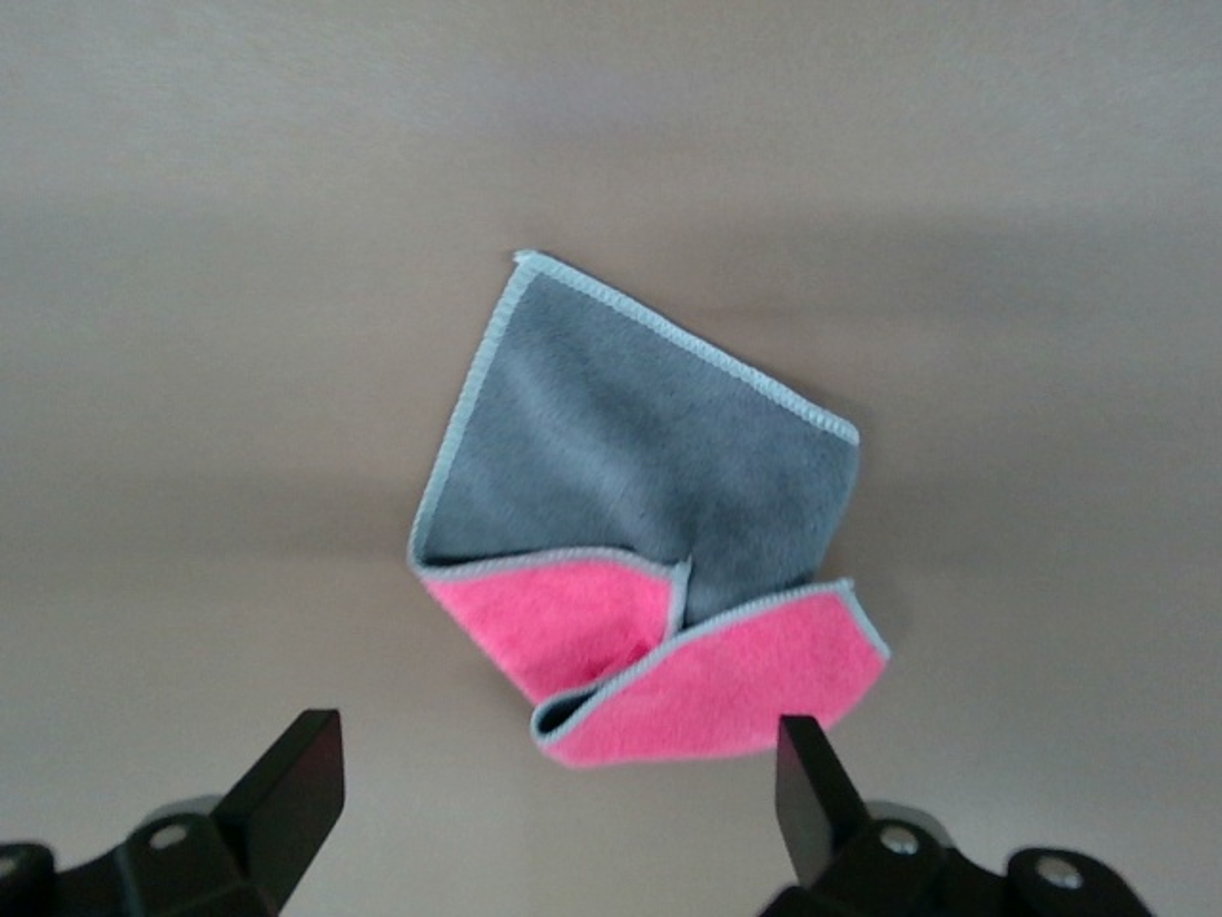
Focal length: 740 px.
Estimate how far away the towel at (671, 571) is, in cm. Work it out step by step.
Actual span ~ 18.8 cm
Edges: (444, 445), (871, 683)
Apparent span = sqrt((871 - 444)**2 + (683 - 445)**2) = 489 px
Distance from the camera = focal length * actual span / apparent span = 740 * 18.8 / 489 = 28.4 cm
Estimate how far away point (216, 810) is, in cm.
11.4
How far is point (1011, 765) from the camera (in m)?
0.329
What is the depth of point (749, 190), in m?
0.240
